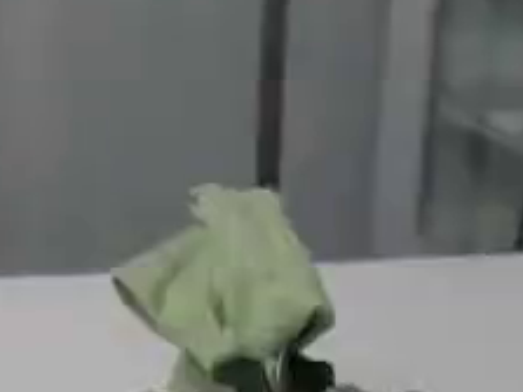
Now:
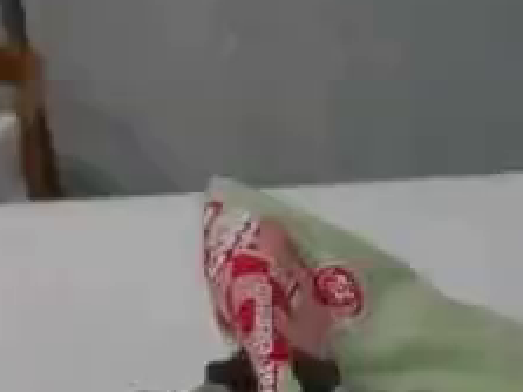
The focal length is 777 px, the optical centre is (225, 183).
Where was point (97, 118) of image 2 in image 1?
out of view
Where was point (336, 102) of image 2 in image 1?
[63, 146]
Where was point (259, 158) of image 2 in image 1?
out of view
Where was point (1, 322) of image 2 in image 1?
out of view
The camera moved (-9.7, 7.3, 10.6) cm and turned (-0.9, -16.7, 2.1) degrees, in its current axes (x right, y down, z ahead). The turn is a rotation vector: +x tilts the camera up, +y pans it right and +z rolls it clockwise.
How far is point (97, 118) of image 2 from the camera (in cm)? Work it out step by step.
Same point in image 1: out of view, so can't triangulate
Depth by eye ≈ 187.7 cm
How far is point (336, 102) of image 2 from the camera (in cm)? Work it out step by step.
Same point in image 1: (63, 146)
Lens distortion: small
With the camera's turn undone = (63, 146) rotated by (0.9, 16.7, -2.1) degrees = (290, 136)
Disparity in x = 290 − 336 = -46 px
Pixels from centre = 290 − 225 = 65 px
Depth = (focal length × move right − pixels from centre × move ahead) / disparity = (777 × (-9.7) − 65 × 10.6) / (-46) = (-7536.9 − 689) / (-46) = -8225.9 / (-46) = 178.8 cm
